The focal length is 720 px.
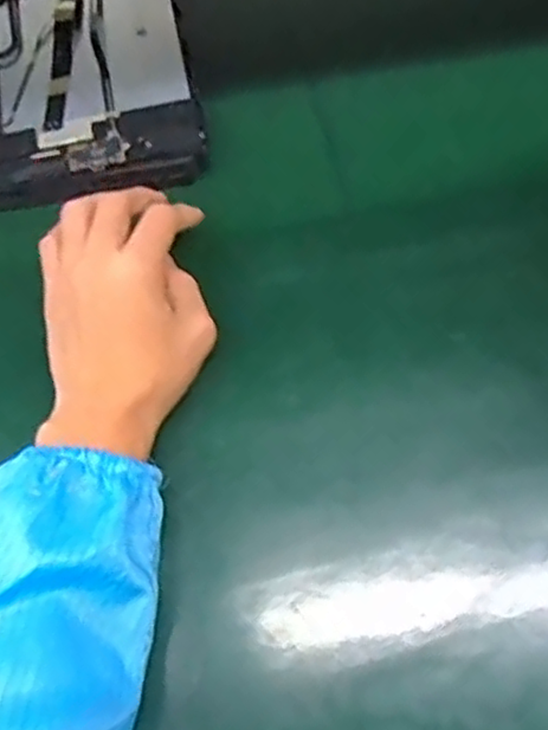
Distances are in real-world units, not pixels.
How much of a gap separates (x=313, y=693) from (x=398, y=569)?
8.2 cm

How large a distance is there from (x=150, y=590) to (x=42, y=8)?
16.88 inches

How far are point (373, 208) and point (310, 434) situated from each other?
0.538 feet

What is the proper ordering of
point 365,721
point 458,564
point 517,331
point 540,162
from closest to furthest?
point 365,721 → point 458,564 → point 517,331 → point 540,162

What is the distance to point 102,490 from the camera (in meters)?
0.362

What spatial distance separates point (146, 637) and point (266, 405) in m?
0.151

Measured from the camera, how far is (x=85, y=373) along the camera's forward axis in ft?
1.307

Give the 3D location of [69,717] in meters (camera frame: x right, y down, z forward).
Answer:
(-0.094, 0.161, 0.321)

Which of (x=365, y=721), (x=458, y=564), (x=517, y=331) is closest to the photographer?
(x=365, y=721)

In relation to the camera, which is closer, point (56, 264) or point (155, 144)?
point (56, 264)

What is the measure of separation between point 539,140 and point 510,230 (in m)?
0.072

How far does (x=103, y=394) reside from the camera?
394mm

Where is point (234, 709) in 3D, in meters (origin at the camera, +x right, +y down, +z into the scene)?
(-0.020, 0.180, 0.367)

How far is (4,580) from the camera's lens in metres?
0.320

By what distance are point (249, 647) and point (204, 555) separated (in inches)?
2.20

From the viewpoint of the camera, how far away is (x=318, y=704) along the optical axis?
36.6 cm

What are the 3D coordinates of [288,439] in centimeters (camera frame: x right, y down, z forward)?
(0.8, 4.5, 43.1)

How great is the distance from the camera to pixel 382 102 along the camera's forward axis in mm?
521

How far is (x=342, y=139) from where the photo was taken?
52.3cm

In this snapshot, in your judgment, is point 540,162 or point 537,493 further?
point 540,162

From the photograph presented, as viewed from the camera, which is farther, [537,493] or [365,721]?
[537,493]

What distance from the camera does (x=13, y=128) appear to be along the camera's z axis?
1.668 ft

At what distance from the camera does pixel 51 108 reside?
515 millimetres
